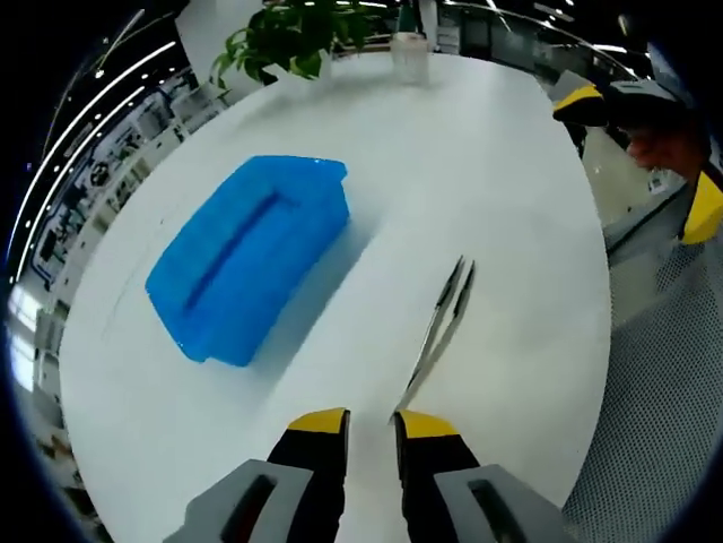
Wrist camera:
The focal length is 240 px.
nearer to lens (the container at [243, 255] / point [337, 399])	Point [337, 399]
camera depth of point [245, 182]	18.9 centimetres
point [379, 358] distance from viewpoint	14.6 centimetres
